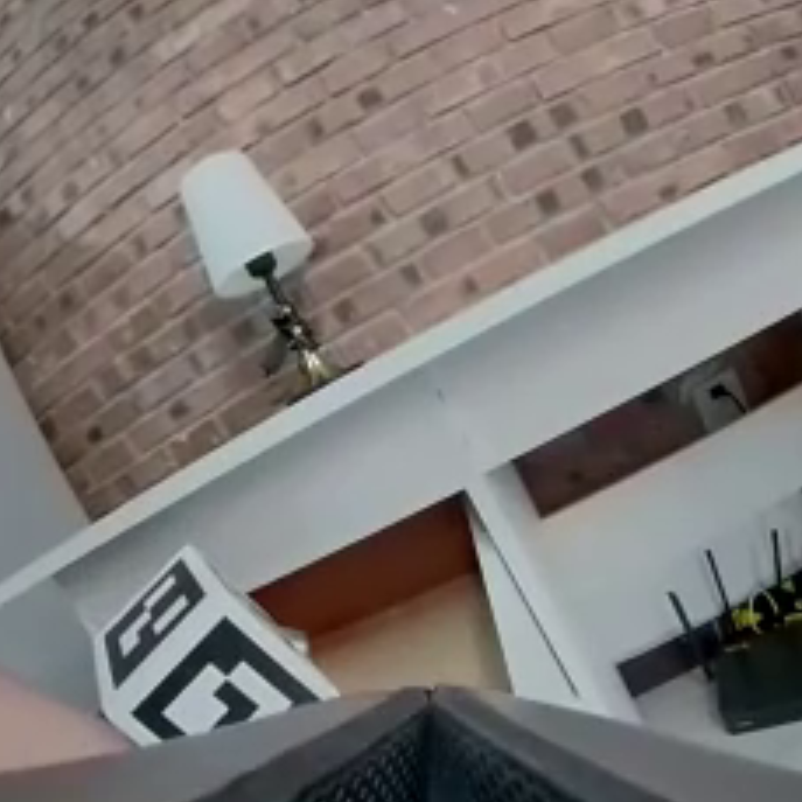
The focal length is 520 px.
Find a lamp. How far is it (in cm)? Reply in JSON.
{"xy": [250, 239], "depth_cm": 68.0}
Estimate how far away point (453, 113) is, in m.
0.80
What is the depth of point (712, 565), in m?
0.80
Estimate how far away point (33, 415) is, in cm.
92.7
